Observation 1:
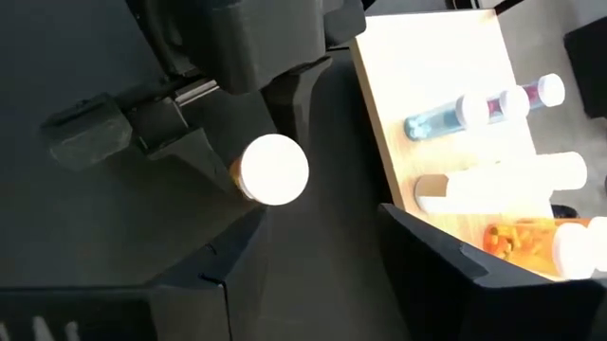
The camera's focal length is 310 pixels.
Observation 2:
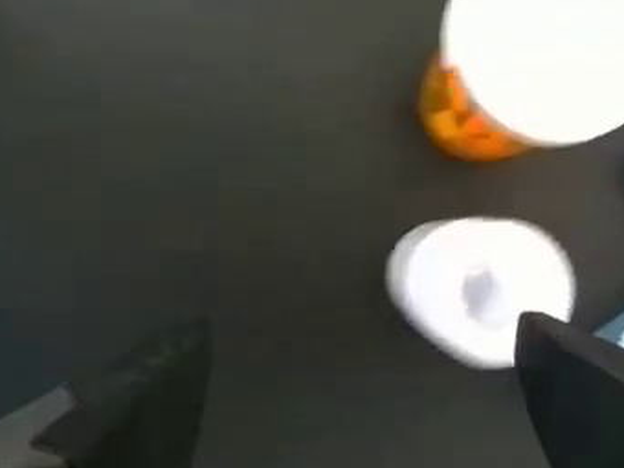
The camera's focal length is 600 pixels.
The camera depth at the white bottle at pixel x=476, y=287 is 137 mm.
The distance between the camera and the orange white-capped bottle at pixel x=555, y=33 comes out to 132 mm.
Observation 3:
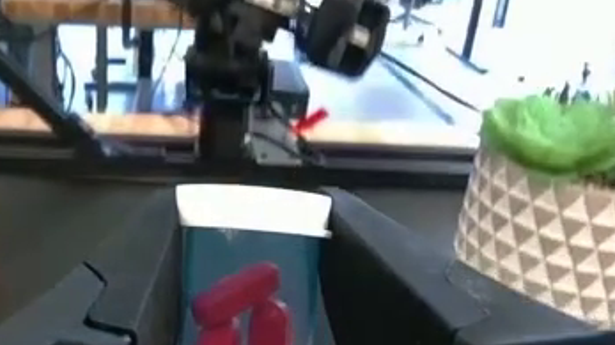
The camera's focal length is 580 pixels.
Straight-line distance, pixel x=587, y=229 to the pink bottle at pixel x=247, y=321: 357 mm.
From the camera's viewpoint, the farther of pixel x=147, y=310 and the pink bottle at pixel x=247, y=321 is the pink bottle at pixel x=247, y=321.
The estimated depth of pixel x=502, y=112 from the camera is 444 mm.
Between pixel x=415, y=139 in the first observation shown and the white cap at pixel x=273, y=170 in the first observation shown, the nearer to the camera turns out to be the white cap at pixel x=273, y=170 in the first observation shown.
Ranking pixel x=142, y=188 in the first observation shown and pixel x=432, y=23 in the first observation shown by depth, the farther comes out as pixel x=432, y=23 in the first observation shown.
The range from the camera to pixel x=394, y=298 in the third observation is 77 mm.
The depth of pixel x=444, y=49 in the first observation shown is 296 mm.
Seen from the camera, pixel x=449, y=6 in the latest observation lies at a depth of 4400 mm.
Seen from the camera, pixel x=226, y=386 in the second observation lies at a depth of 194 mm.
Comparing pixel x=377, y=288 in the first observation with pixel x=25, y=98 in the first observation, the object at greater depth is pixel x=377, y=288 in the first observation.
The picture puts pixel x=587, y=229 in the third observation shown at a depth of 400 mm.
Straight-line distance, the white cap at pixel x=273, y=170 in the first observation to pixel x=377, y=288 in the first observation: 172 mm.
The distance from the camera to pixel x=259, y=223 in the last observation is 93 mm.
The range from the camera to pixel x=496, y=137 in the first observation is 314 mm.
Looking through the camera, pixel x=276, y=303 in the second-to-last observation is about 194 mm away.
